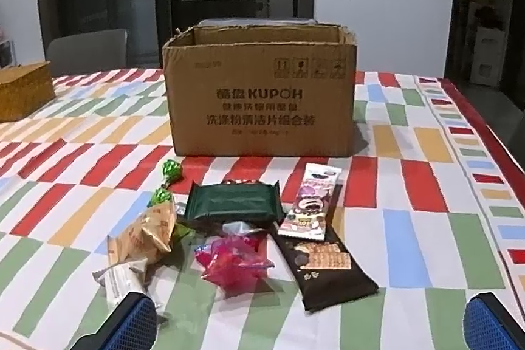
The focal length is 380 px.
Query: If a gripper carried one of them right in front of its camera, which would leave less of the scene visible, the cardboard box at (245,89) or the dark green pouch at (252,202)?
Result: The cardboard box
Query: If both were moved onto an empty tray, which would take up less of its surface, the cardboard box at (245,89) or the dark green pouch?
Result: The dark green pouch
